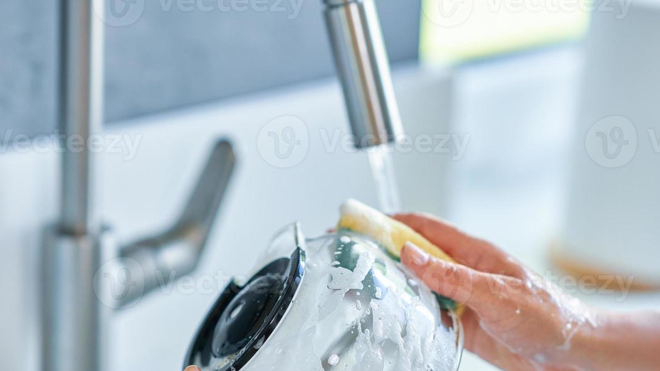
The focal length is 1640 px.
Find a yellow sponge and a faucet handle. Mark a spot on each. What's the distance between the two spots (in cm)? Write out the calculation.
Yellow sponge: pixel (389, 235), depth ≈ 97.1 cm
Faucet handle: pixel (186, 229), depth ≈ 118.2 cm
Difference across the image ≈ 13.9 cm
Depth difference = 118.2 − 97.1 = 21.1 cm
Total distance = √(difference across the image² + depth difference²) = √(13.9² + 21.1²) = 25.3 cm
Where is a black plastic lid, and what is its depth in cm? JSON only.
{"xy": [246, 318], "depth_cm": 90.7}
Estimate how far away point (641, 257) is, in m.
1.49
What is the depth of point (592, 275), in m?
1.51
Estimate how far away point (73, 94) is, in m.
1.07
